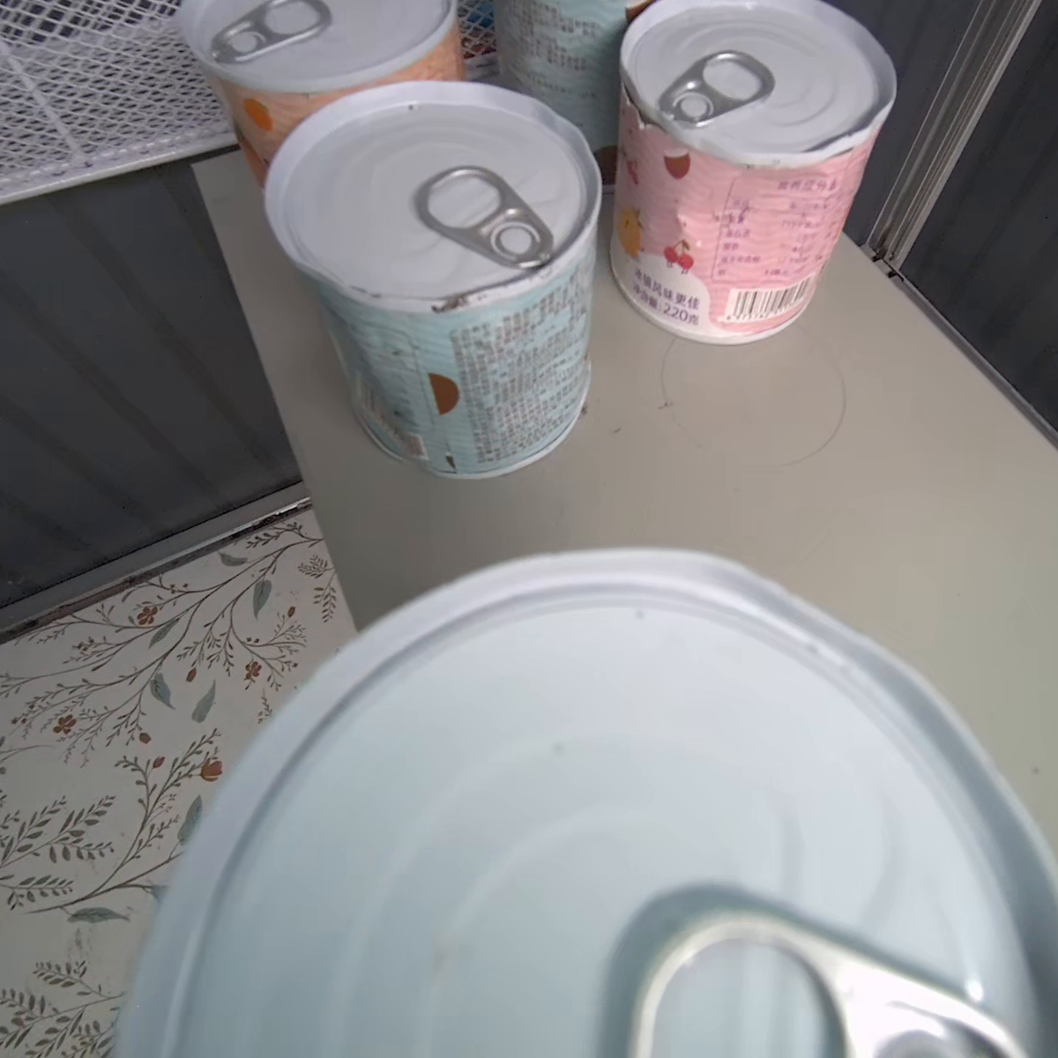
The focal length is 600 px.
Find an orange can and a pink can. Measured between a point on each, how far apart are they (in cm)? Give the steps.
Orange can: pixel (321, 55), depth ≈ 15.7 cm
Pink can: pixel (753, 183), depth ≈ 15.5 cm
Offset across the image ≈ 11.8 cm
Depth offset = 15.7 − 15.5 = 0.2 cm
Straight-line distance = √(offset across the image² + depth offset²) = √(11.8² + 0.2²) = 11.8 cm
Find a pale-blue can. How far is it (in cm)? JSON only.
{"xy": [451, 274], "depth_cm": 12.6}
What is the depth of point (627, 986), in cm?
6.5
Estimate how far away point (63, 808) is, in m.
0.448
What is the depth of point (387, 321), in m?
0.124
